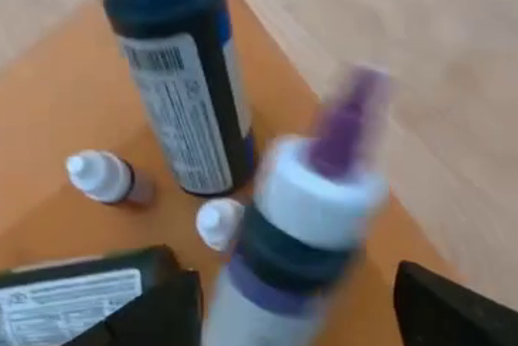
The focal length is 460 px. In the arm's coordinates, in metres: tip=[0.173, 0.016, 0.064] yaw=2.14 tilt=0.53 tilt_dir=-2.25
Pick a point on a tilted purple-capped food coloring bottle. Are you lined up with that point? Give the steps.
Tilted purple-capped food coloring bottle: at (275, 285)
Going straight down, the gripper lands at: (301, 279)
Offset right in the picture ~ -0.007 m
Offset up in the picture ~ -0.002 m
Picture right, in the arm's axes = (cos(yaw), sin(yaw)) = (cos(2.14), sin(2.14)) = (-0.539, 0.842)
Picture up, in the arm's axes = (-sin(yaw), cos(yaw)) = (-0.842, -0.539)
Move = offset right * picture right + offset up * picture up = -0.007 * (-0.539, 0.842) + (-0.002) * (-0.842, -0.539) = (0.005, -0.005) m
Goal = tip + move = (0.173, 0.016) + (0.005, -0.005) = (0.178, 0.011) m
Distance to move = sqrt(0.005**2 + (-0.005)**2) = 0.007 m
Lined up (within 0.02 m)? 0.007 < 0.02, so yes
